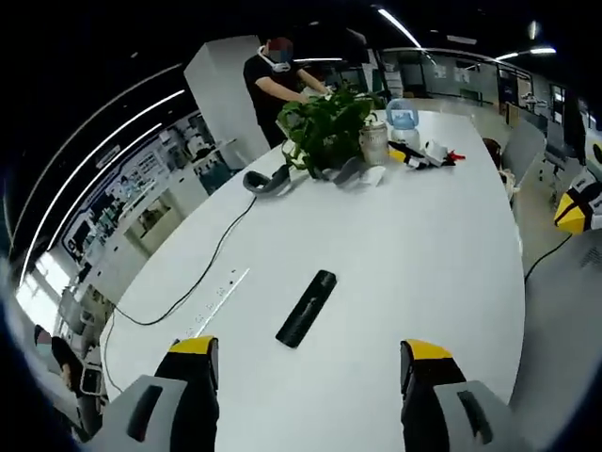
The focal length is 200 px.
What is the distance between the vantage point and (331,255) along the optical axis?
39.7cm

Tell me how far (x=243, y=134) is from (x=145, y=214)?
8.774ft

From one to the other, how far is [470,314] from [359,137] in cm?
57.0

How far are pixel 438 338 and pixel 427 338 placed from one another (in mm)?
18

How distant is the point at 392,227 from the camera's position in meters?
0.398

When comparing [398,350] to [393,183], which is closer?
[398,350]

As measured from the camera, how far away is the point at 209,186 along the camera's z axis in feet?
7.498

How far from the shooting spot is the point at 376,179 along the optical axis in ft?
1.669

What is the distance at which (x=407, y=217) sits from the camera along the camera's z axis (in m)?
0.402

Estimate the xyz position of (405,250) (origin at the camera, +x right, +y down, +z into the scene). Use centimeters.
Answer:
(18.1, 1.7, 34.8)

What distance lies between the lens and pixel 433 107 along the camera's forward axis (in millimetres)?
2644

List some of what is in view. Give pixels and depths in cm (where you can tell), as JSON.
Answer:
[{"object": "potted plant", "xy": [327, 127], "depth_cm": 51.1}, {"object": "flat white strip", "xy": [218, 301], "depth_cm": 40.0}, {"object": "glass jar", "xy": [375, 142]}, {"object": "white table", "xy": [414, 254], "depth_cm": 33.5}, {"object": "black cable", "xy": [199, 281]}, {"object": "dark headset", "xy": [267, 182]}]

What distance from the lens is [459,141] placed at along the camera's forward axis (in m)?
0.587

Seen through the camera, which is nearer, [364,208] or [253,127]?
[364,208]

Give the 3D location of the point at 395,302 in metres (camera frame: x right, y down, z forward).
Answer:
(0.135, 0.098, 0.287)

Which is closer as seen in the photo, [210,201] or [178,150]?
[210,201]

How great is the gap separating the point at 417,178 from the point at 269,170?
611mm

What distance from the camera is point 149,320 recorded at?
1.384 feet
